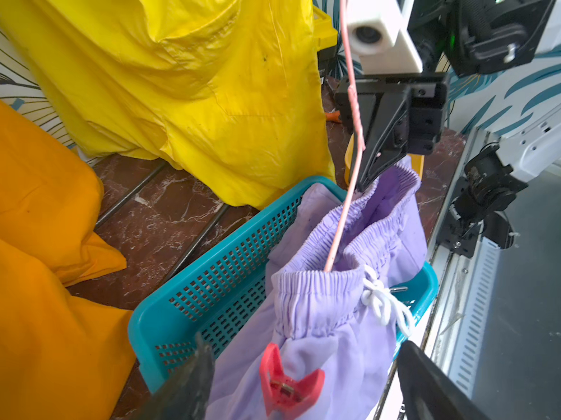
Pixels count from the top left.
Give me the range from the camera to the teal basket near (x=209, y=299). (Unit: centimeters) Digits only.
38
How far do the fingertips need to slide left or right to match up with the teal basket? (Unit: centimeters) Digits only. Count right as positive.
-15
